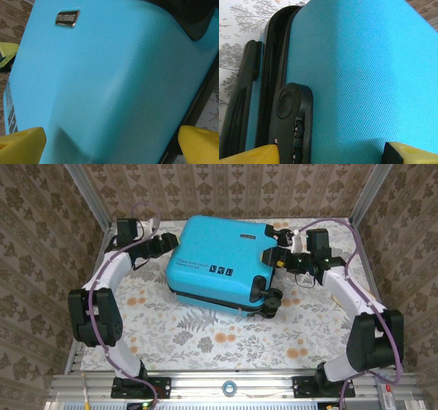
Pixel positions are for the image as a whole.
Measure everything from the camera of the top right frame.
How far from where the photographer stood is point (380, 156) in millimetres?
100

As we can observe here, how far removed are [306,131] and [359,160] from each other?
0.037 metres

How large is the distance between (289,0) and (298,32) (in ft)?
0.720

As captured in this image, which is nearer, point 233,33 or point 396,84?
point 396,84

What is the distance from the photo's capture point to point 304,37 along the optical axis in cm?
15.7

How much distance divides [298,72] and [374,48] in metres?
0.064

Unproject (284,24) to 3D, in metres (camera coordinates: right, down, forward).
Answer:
(-0.049, -0.064, 0.199)

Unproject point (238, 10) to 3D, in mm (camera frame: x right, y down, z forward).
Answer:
(-139, -109, 273)

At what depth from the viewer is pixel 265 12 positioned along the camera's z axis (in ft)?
1.007

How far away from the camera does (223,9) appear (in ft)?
0.850

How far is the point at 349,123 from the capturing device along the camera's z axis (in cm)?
10.7

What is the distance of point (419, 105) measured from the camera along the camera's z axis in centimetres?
14.1

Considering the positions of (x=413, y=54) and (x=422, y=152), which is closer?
(x=422, y=152)

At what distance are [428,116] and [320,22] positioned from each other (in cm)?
12.0

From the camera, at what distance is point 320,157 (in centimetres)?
10.7

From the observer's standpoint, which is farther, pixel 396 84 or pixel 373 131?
pixel 396 84

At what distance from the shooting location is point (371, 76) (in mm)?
118

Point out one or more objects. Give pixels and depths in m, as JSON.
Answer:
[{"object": "black handle", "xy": [293, 123], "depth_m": 0.112}, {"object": "shell", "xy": [373, 78], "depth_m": 0.118}]
